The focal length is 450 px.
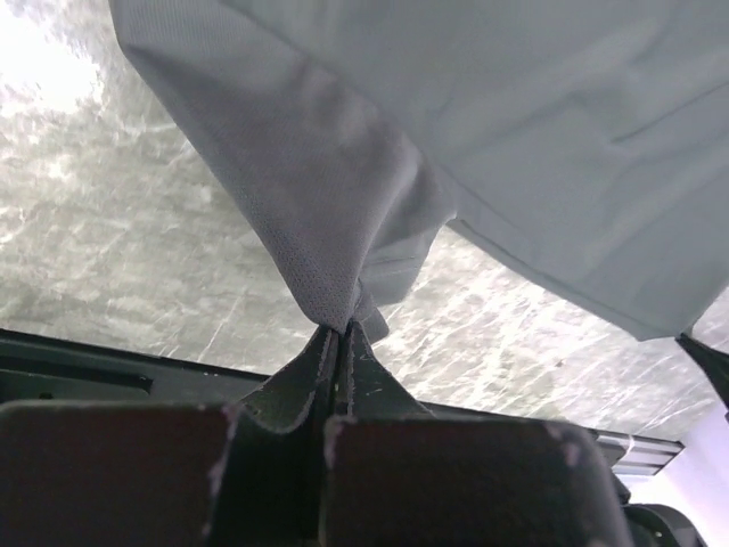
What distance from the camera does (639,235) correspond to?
0.348 m

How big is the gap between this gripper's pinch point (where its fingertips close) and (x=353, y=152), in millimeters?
102

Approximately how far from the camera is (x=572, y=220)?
30.9 cm

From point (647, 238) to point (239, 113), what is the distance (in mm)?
329

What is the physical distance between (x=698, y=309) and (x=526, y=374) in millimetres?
198

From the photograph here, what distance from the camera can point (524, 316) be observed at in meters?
0.359

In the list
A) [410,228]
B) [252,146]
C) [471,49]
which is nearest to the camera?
[252,146]

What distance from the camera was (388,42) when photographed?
0.205 meters

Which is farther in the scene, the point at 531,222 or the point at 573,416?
the point at 573,416

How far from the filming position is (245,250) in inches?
9.40

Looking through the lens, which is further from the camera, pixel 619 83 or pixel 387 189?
pixel 619 83

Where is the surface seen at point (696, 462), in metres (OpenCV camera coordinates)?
(0.521, 0.290, 0.689)

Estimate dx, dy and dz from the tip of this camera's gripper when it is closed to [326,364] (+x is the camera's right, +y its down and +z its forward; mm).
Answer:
(-2, 2, -47)

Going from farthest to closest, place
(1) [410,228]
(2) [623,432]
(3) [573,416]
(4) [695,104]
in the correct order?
(2) [623,432], (3) [573,416], (4) [695,104], (1) [410,228]

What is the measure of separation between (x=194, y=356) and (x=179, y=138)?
0.130m

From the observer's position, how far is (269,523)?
52 millimetres

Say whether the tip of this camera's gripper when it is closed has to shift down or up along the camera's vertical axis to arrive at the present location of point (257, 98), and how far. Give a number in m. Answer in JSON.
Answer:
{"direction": "up", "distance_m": 0.095}

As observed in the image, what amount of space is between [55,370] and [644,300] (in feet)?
1.481

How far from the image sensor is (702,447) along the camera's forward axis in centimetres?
68.7

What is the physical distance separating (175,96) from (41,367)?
0.161 meters

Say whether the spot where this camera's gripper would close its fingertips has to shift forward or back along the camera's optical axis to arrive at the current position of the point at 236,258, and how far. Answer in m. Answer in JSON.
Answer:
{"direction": "forward", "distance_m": 0.090}

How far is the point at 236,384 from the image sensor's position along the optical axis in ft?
0.944

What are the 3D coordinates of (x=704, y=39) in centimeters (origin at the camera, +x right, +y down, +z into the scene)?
(20.6, -14.3, 26.7)

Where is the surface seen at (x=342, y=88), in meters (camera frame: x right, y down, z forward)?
(-0.010, -0.089, 0.210)

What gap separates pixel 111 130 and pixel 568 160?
255 mm

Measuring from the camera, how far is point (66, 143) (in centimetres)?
18.2

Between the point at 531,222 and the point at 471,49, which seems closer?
the point at 471,49
